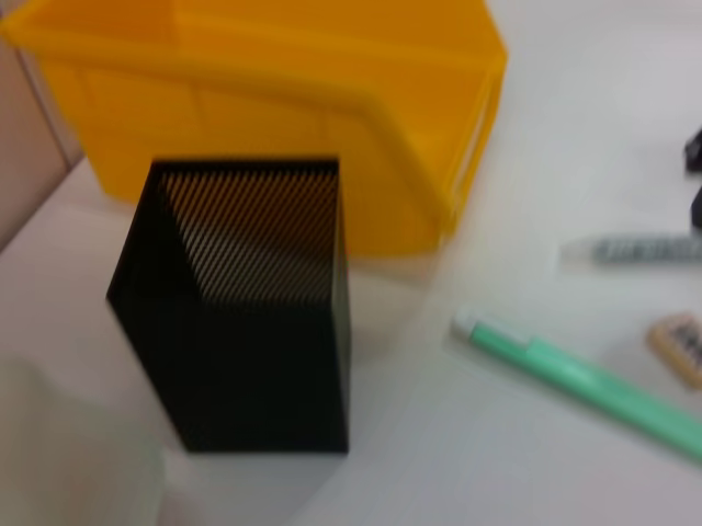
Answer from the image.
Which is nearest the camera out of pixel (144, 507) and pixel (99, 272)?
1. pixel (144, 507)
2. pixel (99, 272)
1.
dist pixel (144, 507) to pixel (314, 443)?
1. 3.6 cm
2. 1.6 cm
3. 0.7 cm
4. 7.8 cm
4.
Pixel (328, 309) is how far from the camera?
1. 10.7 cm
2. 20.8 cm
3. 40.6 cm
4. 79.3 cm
2.
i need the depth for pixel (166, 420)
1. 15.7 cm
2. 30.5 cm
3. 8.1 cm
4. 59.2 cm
2.
